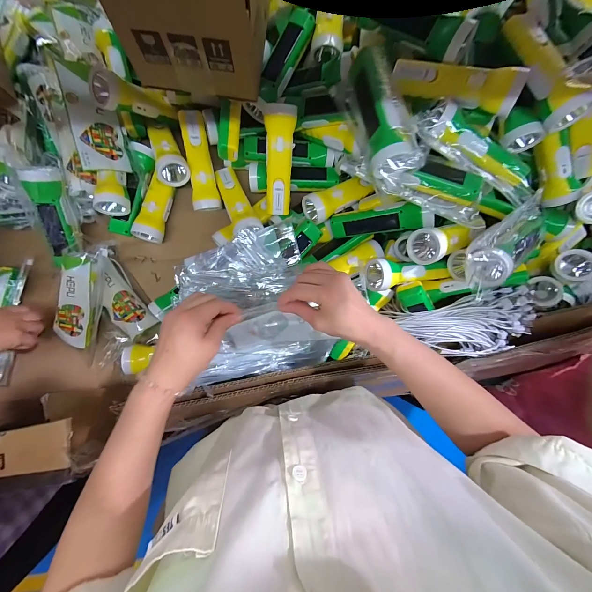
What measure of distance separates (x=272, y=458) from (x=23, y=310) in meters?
0.504

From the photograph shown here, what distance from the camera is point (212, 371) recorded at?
16.10 inches

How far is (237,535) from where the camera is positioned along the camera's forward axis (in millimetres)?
177

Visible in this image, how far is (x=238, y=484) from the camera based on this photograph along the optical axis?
219mm

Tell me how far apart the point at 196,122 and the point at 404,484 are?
0.574 m

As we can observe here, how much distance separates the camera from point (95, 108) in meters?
0.438

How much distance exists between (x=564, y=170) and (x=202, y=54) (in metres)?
0.548

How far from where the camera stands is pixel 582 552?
165mm

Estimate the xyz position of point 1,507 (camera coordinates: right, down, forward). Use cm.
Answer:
(-48.3, 34.7, 44.0)

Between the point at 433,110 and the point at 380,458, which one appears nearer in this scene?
the point at 380,458

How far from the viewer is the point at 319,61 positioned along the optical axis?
1.443ft

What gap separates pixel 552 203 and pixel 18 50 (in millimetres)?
965

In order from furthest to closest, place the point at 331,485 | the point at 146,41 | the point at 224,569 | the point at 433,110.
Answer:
the point at 433,110
the point at 146,41
the point at 331,485
the point at 224,569

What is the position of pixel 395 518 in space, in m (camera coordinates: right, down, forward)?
(0.066, 0.149, 0.180)

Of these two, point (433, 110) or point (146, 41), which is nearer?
point (146, 41)

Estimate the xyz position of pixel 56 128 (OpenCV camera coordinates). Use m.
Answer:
(-0.401, -0.281, 0.451)

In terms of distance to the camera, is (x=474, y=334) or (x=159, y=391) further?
(x=474, y=334)

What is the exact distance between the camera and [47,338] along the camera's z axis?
19.90 inches

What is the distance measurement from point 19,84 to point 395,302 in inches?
30.87

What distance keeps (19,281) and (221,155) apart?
0.412m

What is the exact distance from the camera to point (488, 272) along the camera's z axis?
376mm

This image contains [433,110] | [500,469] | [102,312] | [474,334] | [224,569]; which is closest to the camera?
[224,569]

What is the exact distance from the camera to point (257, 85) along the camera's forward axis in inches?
15.85
